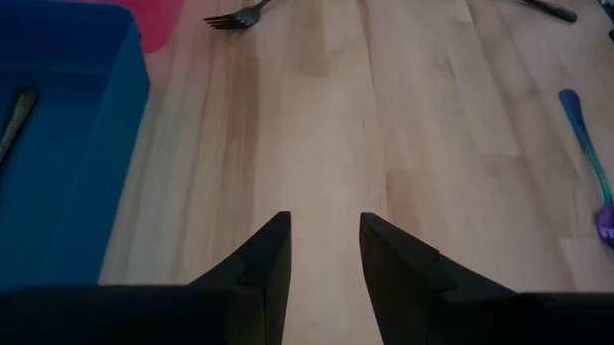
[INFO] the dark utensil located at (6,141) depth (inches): 9.9
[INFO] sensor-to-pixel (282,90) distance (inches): 12.3
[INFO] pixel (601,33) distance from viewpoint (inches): 16.2
